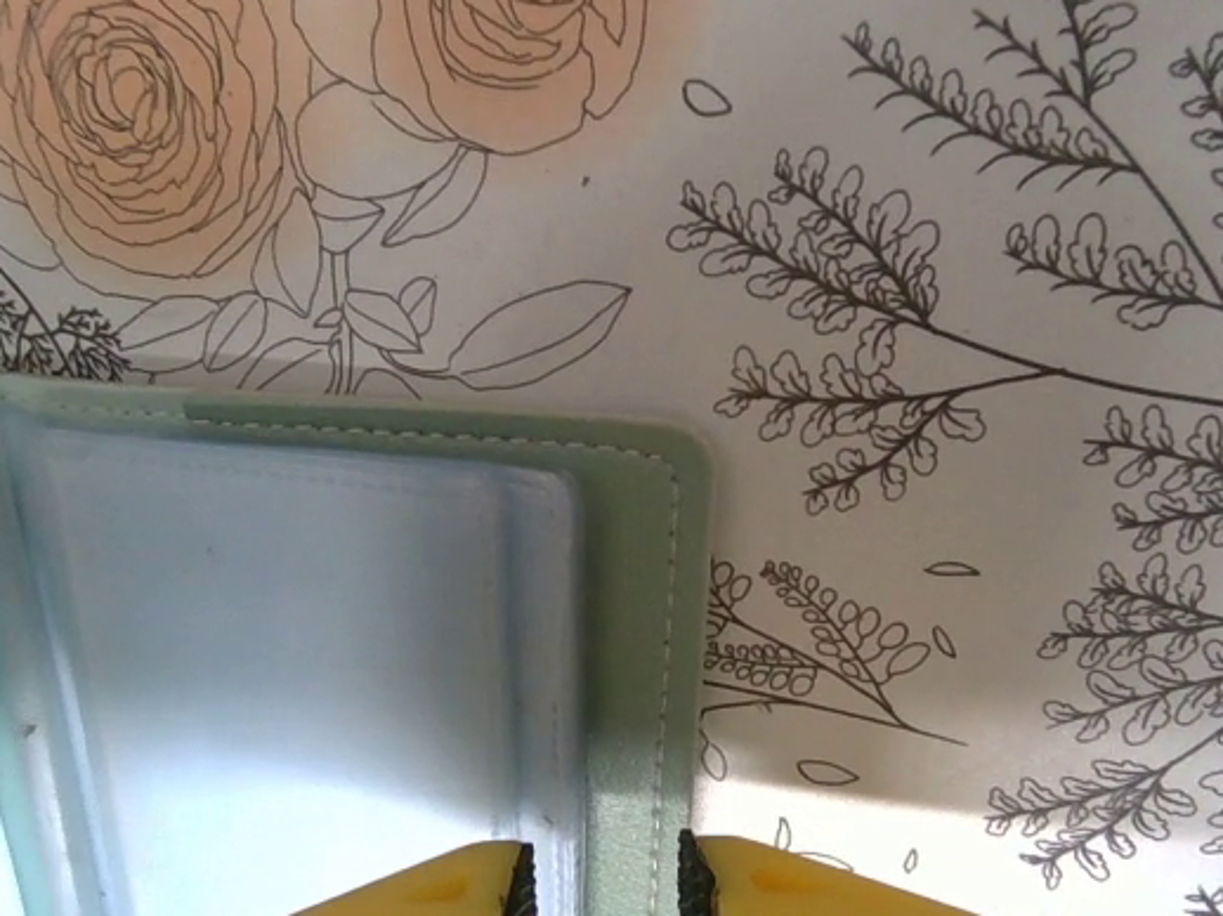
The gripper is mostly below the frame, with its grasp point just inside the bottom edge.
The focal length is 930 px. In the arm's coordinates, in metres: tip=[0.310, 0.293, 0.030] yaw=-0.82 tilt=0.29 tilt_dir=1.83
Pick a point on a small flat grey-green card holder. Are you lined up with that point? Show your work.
Small flat grey-green card holder: at (636, 577)
Where the gripper would land: (634, 809)
Gap right in the image ≈ 0.000 m
Gap up in the image ≈ 0.028 m
Image right, in the arm's axes = (cos(yaw), sin(yaw)) = (cos(-0.82), sin(-0.82)) = (0.682, -0.731)
Image up, in the arm's axes = (-sin(yaw), cos(yaw)) = (0.731, 0.682)
Move = gap right × image right + gap up × image up = 0.000 × (0.682, -0.731) + 0.028 × (0.731, 0.682) = (0.020, 0.019) m
Target = tip + move = (0.310, 0.293) + (0.020, 0.019) = (0.330, 0.312) m
Length of the move = √(0.020² + 0.019²) = 0.028 m
Lined up (within 0.02 m)? 0.028 ≥ 0.02, so no
